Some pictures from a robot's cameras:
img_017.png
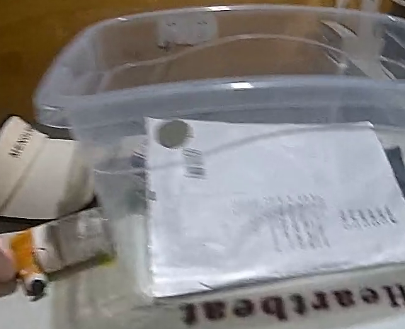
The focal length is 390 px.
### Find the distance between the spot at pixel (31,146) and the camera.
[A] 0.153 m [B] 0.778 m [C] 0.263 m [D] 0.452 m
D

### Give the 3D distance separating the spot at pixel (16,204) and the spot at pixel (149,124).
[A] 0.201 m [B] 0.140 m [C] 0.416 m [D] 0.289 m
D

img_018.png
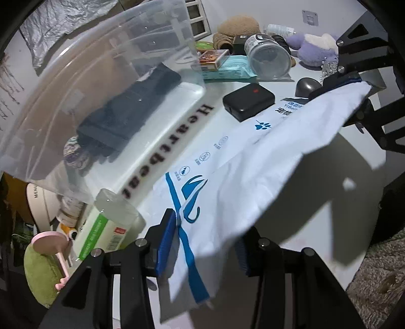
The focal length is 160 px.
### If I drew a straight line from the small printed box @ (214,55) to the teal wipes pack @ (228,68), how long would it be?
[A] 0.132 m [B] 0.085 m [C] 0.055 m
C

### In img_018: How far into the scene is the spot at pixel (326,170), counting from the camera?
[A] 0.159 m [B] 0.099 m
A

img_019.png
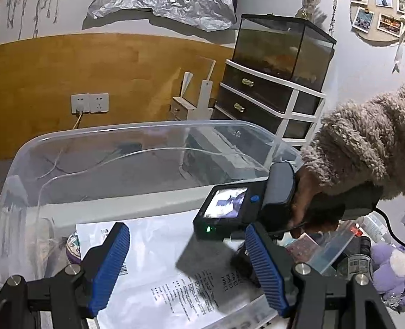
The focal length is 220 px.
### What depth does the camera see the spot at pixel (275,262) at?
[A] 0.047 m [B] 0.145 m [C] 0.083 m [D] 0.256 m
C

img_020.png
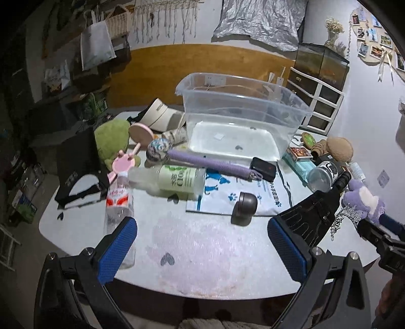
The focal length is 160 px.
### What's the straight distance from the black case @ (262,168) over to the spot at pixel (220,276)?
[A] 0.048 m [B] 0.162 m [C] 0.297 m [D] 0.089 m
C

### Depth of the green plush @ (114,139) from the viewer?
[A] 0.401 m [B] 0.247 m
A

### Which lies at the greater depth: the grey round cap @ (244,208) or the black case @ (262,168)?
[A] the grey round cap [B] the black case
B

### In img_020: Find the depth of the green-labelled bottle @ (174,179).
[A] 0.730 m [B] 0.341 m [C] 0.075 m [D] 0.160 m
B

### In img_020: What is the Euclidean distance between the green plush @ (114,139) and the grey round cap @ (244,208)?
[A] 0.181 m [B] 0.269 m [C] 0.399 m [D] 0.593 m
C

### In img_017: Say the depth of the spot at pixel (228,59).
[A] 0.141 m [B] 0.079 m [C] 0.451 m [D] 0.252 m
C

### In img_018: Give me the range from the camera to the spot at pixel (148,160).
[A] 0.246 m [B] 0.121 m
A

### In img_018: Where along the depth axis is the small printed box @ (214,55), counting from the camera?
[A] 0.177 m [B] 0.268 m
B

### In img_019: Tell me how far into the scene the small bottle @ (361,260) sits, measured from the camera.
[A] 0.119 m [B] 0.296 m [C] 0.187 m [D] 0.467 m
B

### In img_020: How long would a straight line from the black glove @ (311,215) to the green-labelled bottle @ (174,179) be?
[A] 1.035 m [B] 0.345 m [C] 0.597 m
B

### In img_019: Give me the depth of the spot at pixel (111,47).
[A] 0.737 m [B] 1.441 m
A

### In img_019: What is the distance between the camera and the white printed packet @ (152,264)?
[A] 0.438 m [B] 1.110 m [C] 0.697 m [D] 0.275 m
D

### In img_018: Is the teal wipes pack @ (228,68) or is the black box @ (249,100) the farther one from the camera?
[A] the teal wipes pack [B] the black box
A

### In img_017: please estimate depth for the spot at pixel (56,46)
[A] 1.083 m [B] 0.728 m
A

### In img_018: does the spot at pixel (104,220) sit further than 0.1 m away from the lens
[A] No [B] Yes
B

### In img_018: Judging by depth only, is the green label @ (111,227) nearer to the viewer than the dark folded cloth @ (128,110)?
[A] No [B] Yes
B

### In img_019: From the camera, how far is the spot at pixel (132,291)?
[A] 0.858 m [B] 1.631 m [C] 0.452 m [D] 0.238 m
D

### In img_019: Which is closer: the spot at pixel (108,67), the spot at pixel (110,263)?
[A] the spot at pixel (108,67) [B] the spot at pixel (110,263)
B

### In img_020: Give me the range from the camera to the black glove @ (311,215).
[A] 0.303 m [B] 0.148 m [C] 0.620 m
A

